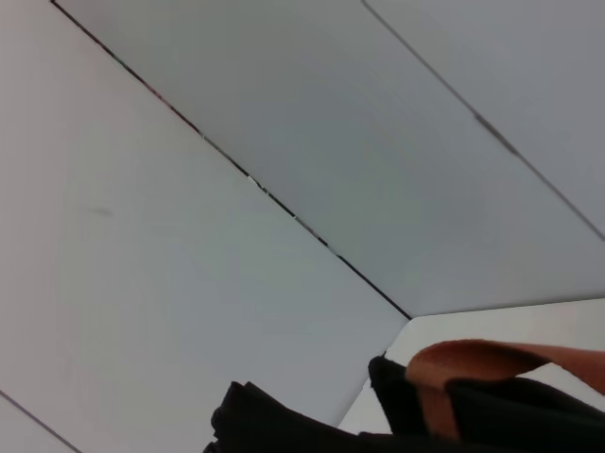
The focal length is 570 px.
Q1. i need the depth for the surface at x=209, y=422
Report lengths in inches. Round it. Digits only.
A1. 29

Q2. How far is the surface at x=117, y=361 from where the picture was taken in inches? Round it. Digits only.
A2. 28

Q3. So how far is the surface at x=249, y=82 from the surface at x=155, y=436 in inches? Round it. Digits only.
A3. 17

